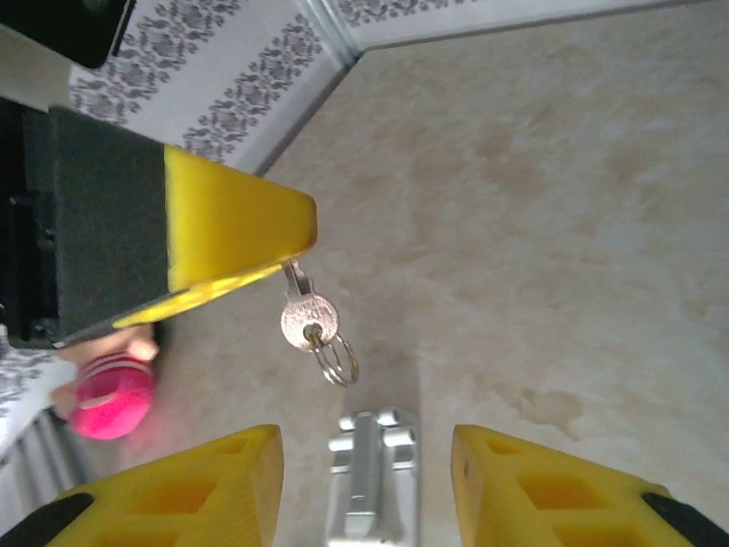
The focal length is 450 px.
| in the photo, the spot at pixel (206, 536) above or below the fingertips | below |
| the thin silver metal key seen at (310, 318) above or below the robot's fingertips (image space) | above |
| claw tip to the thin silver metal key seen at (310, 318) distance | 4.5 cm |
